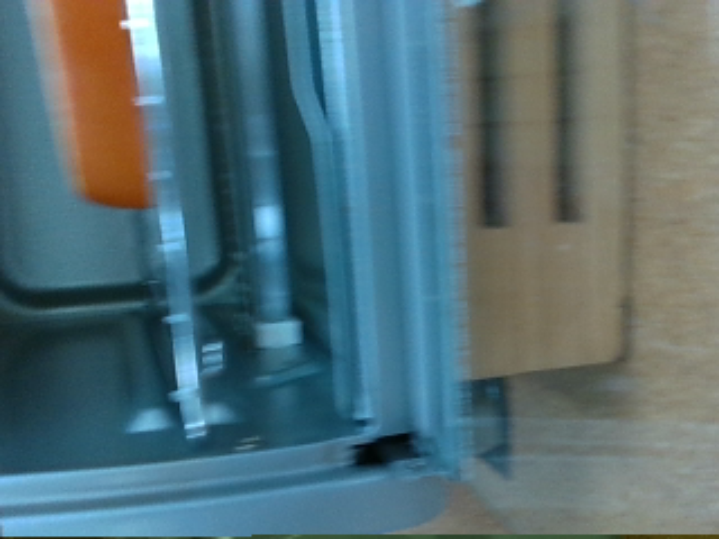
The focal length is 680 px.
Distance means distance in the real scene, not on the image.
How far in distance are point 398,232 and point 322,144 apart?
32mm

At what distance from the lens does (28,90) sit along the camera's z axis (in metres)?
0.363

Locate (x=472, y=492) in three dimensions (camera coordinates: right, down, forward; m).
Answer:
(0.048, 0.105, 0.324)

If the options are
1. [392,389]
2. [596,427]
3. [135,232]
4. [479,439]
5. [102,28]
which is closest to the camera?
[102,28]

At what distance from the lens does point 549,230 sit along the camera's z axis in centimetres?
19.8

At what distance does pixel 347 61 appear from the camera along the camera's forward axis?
0.178m

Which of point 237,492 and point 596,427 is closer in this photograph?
point 237,492

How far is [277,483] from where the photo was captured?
18.1 cm

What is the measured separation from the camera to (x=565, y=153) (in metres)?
0.196

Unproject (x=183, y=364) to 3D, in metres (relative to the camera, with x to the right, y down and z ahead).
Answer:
(-0.048, 0.025, 0.178)

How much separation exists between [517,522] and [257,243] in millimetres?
160

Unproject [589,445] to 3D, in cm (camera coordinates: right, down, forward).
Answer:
(7.5, 6.1, 23.7)

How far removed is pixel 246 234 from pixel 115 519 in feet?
0.496

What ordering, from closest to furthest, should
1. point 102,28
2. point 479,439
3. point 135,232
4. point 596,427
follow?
point 102,28
point 596,427
point 479,439
point 135,232

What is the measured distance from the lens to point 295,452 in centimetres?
18.5

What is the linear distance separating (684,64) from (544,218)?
0.053m

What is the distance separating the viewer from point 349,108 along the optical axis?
0.179 meters

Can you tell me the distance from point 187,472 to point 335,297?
6.1 centimetres

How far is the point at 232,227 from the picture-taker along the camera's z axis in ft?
1.276

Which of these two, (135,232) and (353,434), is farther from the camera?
(135,232)

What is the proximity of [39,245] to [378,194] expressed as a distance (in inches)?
10.29

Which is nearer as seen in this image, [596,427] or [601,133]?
[601,133]

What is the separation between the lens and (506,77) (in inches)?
7.38
